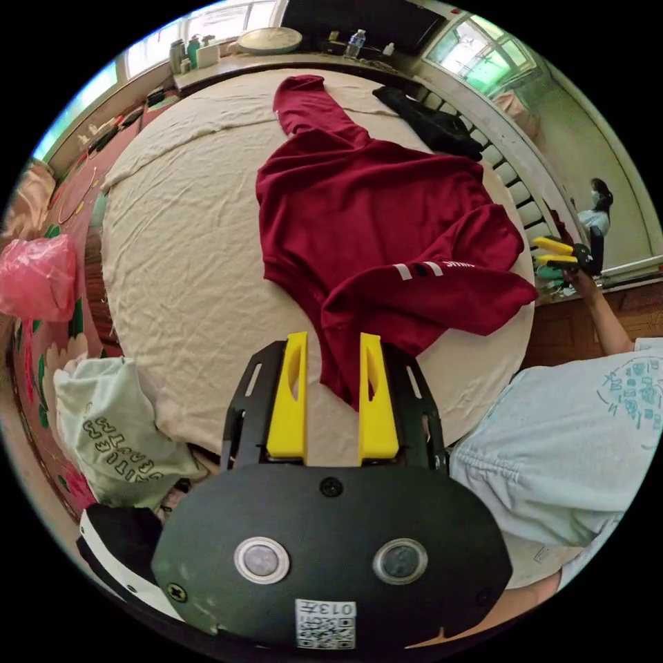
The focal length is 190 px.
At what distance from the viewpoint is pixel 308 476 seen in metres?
0.048

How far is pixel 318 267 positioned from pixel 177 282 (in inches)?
7.44

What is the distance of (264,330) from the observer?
227mm

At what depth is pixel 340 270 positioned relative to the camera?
247 mm

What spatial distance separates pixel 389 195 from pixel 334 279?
0.197m

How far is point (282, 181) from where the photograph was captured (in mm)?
217

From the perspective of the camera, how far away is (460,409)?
0.299 meters

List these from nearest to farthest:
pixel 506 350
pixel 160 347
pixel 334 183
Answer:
pixel 160 347
pixel 334 183
pixel 506 350

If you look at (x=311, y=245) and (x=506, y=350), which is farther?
(x=506, y=350)

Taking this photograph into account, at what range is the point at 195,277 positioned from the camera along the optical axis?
20.6 centimetres

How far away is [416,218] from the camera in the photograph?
0.289 metres

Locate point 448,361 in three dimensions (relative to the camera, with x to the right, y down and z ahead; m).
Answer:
(0.193, 0.042, 0.292)

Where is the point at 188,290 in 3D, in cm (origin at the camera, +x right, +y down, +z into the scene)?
(-18.8, -5.9, 20.4)

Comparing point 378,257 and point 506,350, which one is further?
point 506,350

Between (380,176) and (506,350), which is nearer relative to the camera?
(380,176)

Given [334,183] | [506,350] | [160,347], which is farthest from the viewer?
[506,350]

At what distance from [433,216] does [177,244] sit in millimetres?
431

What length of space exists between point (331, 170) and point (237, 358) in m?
0.315

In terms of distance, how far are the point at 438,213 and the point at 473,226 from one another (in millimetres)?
92

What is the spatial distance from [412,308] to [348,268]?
0.334ft

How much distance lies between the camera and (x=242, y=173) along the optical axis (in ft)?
0.733

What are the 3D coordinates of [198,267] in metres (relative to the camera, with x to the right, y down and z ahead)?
(-0.178, -0.090, 0.208)

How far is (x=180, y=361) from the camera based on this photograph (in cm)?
19.8
